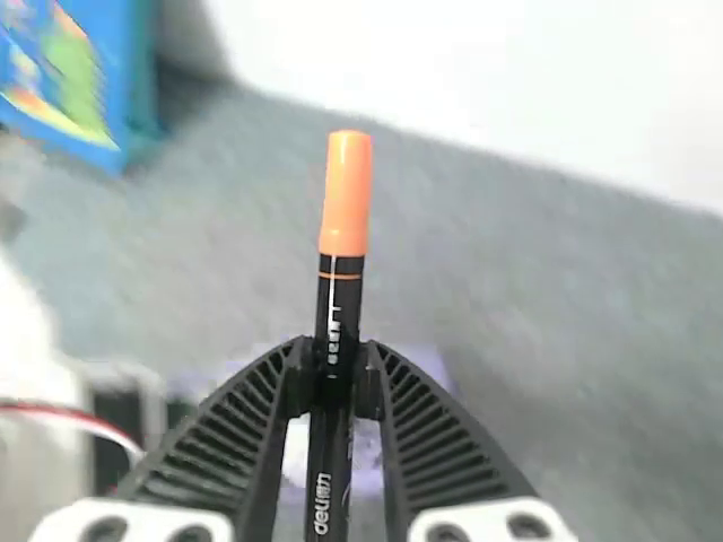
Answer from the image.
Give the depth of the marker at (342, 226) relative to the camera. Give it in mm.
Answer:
Depth: 129 millimeters.
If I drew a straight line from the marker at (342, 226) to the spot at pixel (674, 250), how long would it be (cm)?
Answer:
It's about 39.8 centimeters.
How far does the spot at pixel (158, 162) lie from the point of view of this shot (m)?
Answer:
About 0.603 meters from the camera.
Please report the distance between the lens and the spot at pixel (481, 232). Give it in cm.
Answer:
Depth: 47.1 centimeters.
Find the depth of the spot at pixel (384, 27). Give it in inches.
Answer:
Close to 16.8 inches.
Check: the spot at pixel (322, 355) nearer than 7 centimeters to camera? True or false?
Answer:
false
